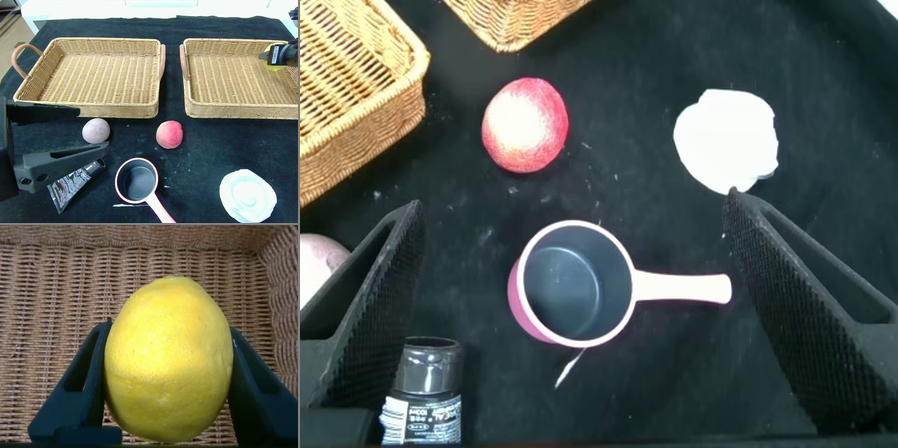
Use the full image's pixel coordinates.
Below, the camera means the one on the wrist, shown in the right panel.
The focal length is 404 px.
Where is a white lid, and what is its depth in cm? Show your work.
Location: (726, 137)
Opposite edges: (674, 141), (777, 141)
Size in pixels = 777 − 674 = 103 px
Real size ≈ 10.8 cm
Depth = focal length × real size ÷ size in pixels = 404 × 10.8 ÷ 103 = 42.4 cm
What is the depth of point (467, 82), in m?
0.36
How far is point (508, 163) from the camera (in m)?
0.32
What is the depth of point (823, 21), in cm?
53.3
